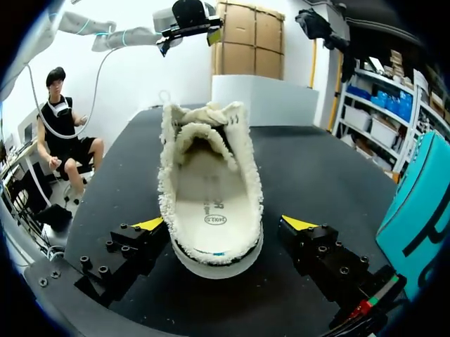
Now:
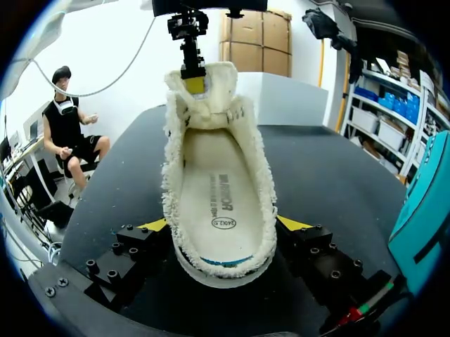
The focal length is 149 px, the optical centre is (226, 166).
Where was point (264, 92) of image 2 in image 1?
[255, 94]
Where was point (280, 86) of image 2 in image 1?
[271, 88]
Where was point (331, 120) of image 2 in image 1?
[323, 119]
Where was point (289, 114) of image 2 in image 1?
[280, 114]
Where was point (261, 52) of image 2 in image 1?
[254, 52]
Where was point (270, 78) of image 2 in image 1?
[261, 81]
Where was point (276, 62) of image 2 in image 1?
[268, 62]
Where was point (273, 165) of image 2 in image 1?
[264, 165]
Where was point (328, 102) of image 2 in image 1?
[320, 102]
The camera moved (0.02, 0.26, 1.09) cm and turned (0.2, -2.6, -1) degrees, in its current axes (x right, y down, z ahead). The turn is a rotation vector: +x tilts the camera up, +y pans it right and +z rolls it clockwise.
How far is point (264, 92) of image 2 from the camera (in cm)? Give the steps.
In image 1: (255, 94)
Lens distortion: too large to triangulate
Estimated depth: about 32.9 cm
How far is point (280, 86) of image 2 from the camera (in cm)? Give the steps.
In image 1: (271, 88)
Lens distortion: too large to triangulate
Estimated depth: about 32.9 cm
